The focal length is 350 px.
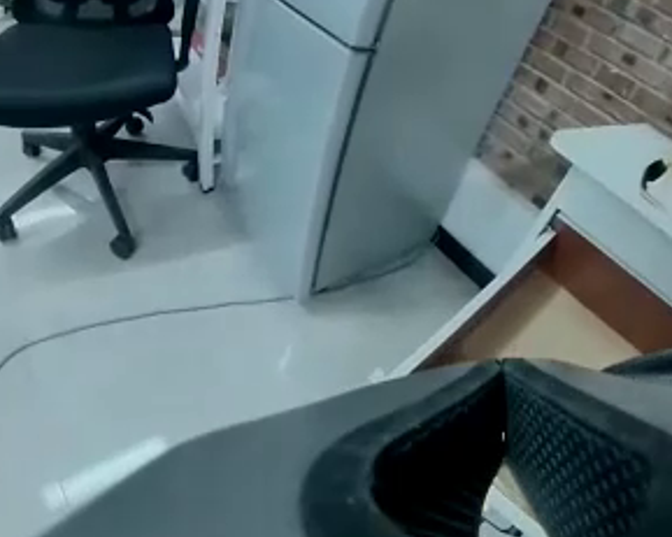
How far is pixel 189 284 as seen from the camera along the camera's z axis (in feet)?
3.286

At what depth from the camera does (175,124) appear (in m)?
1.333

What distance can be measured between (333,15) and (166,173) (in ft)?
3.071

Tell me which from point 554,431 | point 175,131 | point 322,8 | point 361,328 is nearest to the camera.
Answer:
point 554,431

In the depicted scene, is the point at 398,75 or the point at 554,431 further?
the point at 398,75

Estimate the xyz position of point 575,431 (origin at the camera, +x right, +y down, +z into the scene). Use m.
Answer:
(0.051, 0.041, 0.068)

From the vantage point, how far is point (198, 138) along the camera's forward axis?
110.6cm

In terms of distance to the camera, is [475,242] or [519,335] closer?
[519,335]

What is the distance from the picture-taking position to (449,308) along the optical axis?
109.1cm

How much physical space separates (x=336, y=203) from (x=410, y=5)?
427 millimetres

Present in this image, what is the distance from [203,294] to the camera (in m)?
0.990

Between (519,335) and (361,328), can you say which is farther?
(361,328)

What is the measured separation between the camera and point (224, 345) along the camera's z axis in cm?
91.2

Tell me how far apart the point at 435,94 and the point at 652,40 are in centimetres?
55.3

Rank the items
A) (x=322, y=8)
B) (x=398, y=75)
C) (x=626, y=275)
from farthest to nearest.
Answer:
(x=398, y=75), (x=322, y=8), (x=626, y=275)

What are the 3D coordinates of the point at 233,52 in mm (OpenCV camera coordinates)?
(-304, -535, 862)

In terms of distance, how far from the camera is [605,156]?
0.268 m

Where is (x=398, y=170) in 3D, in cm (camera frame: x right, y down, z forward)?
(14.0, -23.1, 81.6)

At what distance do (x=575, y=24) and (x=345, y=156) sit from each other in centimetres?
68.9

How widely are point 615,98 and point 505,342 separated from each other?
0.693 meters

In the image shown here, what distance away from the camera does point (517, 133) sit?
34.11 inches

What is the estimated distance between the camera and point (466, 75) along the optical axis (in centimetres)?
66.8

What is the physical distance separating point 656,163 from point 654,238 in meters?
0.099
